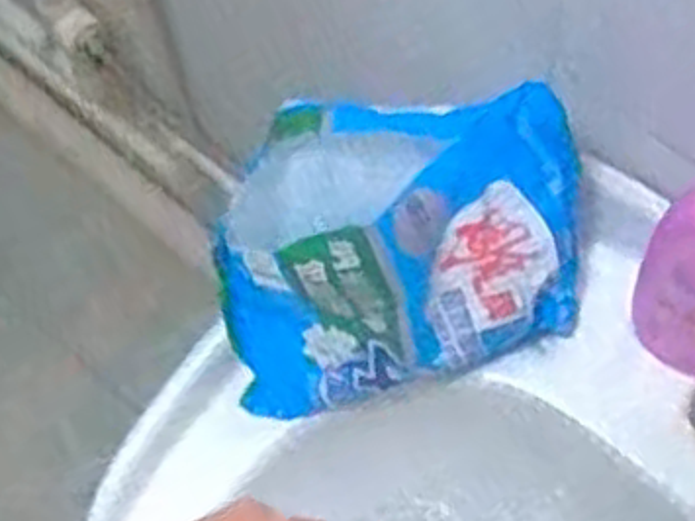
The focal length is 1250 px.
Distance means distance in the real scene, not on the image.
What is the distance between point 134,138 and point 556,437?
0.74 meters

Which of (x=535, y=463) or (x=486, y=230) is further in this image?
(x=535, y=463)

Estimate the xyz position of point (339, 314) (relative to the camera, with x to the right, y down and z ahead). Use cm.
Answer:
(-0.4, 2.6, 59.8)

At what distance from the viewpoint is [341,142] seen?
0.59 m

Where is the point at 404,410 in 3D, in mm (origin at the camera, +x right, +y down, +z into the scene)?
(33, 87, 723)

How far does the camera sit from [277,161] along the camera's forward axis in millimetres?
595

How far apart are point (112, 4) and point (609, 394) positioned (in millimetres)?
875

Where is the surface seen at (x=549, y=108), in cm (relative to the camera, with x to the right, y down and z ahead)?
(9.3, -7.0, 57.0)

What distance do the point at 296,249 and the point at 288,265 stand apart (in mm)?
11

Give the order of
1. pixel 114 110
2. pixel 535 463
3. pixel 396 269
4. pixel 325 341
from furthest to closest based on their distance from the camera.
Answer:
pixel 114 110 > pixel 535 463 > pixel 325 341 > pixel 396 269

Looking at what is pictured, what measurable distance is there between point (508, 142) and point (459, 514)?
24.2 centimetres

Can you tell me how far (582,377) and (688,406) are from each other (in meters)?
0.06

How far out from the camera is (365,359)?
2.020 ft

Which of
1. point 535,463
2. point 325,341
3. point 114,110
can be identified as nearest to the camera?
point 325,341

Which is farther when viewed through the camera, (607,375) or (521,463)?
(521,463)

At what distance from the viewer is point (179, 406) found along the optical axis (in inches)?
25.45

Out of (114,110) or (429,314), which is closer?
(429,314)

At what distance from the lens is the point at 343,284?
0.57 m

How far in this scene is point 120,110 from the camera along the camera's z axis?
1.32m

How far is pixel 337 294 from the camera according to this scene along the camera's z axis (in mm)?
583

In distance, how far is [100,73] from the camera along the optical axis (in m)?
1.32

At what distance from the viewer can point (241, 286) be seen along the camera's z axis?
60.4 cm

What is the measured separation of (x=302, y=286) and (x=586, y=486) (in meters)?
0.24
